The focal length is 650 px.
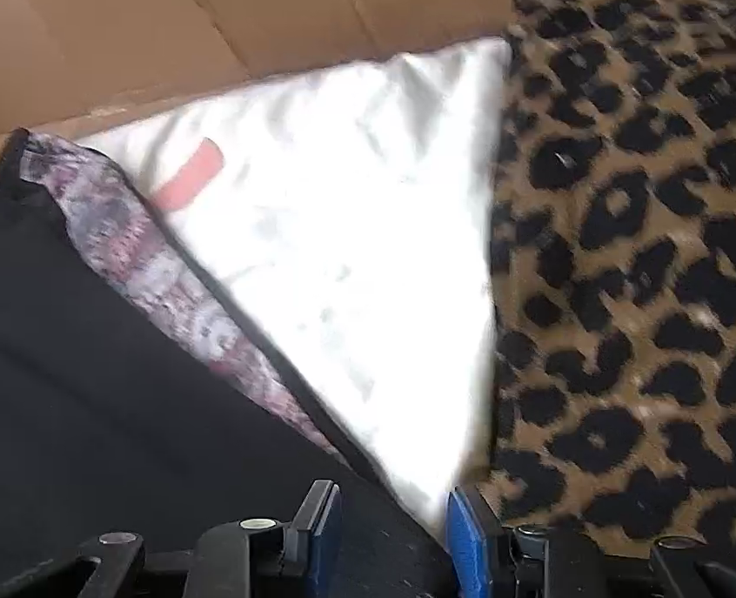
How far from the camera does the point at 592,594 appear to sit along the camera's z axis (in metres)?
0.073

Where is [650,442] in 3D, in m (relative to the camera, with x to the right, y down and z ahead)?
(0.084, 0.042, 0.178)

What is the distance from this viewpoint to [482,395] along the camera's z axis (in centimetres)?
23.4

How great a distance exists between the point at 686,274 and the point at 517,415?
0.073 m

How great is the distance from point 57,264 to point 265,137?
0.528 feet

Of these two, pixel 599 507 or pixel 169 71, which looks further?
pixel 169 71

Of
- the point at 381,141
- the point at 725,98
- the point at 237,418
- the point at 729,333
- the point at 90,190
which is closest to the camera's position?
the point at 729,333

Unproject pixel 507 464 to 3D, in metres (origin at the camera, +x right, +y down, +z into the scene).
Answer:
(0.046, 0.055, 0.208)

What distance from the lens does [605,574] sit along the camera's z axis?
3.13 inches

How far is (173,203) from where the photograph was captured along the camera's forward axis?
408 mm

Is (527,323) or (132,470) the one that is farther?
(132,470)

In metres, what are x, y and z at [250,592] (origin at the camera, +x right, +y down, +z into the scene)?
(-0.015, 0.037, 0.075)

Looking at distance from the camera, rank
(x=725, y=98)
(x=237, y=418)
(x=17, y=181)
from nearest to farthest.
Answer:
1. (x=725, y=98)
2. (x=237, y=418)
3. (x=17, y=181)

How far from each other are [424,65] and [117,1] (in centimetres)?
28.2

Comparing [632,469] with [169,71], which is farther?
[169,71]

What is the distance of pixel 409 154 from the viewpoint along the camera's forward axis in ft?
1.111

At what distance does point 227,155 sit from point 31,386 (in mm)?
191

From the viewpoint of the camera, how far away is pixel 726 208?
174 mm

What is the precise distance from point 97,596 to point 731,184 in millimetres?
195

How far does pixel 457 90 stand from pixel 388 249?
0.117 meters

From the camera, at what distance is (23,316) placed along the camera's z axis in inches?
14.88

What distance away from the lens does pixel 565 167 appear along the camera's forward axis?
0.205m

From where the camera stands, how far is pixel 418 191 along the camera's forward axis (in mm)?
318
